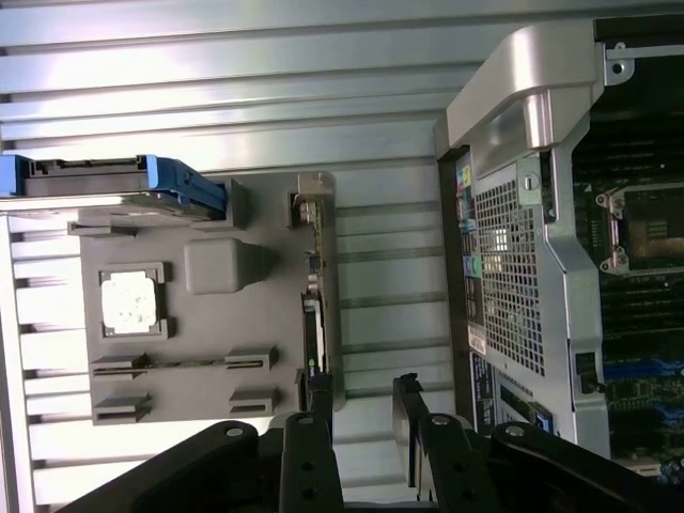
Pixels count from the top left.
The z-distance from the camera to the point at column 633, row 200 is thirty-five centimetres.
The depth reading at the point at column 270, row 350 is thirty-five centimetres.
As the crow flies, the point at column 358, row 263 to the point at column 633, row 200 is twenty-four centimetres.
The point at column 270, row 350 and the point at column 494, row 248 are nineteen centimetres apart.
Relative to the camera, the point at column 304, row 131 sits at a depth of thirty-six centimetres.
